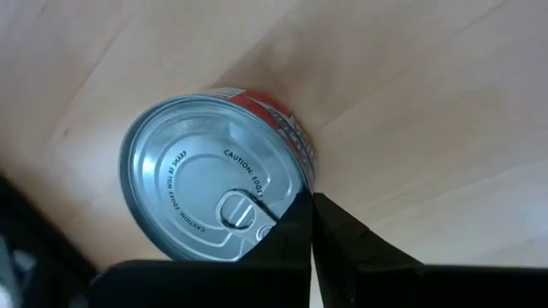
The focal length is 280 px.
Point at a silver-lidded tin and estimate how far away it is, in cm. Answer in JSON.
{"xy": [217, 159], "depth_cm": 11.1}
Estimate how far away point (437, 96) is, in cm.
10.9
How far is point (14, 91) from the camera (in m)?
0.17
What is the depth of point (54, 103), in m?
0.16
